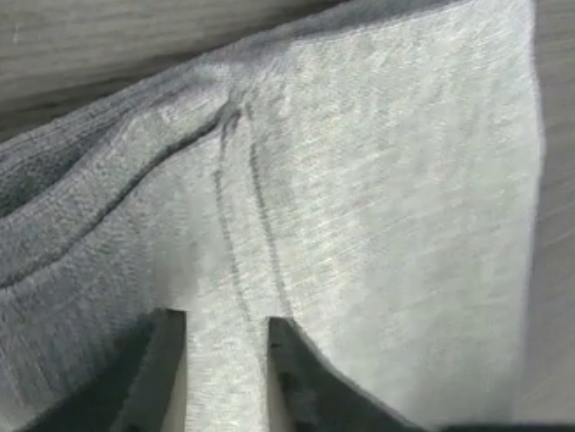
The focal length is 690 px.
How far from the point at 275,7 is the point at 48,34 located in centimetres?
5.3

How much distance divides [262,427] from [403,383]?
154 millimetres

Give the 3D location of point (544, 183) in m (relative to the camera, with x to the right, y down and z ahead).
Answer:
(0.095, -0.012, 0.263)

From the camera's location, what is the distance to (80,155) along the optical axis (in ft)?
0.429

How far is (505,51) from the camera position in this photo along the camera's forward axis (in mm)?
174

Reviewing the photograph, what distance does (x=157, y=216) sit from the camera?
140 mm

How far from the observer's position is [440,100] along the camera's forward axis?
174 millimetres

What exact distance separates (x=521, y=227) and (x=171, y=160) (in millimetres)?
122

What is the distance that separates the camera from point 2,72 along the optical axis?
12.2 cm

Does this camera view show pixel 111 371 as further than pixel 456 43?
No

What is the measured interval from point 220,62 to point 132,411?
8.1cm

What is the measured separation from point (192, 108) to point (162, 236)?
2.7 cm

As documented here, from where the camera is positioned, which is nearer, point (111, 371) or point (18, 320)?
point (111, 371)

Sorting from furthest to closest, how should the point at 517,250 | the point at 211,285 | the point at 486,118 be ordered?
the point at 517,250
the point at 486,118
the point at 211,285

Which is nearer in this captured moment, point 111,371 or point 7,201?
point 111,371

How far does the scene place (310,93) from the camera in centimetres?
15.5

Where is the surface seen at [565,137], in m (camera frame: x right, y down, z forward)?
(0.102, -0.029, 0.263)

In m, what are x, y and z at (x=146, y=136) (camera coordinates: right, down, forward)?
(-0.028, -0.016, 0.134)

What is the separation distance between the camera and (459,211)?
0.200 m

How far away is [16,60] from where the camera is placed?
0.405ft

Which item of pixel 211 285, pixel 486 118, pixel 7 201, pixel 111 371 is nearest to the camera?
pixel 111 371

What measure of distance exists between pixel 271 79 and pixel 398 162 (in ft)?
0.156

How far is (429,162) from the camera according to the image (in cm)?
18.5
